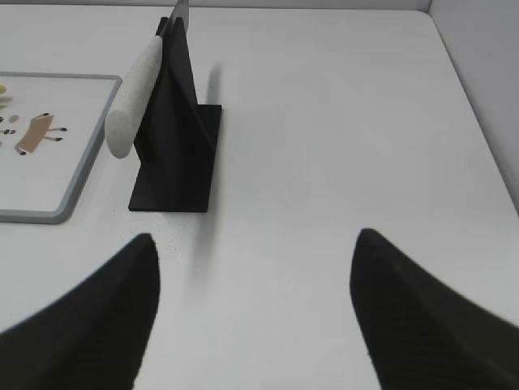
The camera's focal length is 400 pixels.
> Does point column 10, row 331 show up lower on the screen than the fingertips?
yes
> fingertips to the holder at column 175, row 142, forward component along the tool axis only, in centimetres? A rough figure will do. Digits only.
27
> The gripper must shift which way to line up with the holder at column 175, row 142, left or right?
left
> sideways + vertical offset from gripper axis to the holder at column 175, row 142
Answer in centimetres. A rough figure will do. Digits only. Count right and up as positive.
(-8, -5)
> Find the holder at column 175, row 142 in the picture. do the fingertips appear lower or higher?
lower
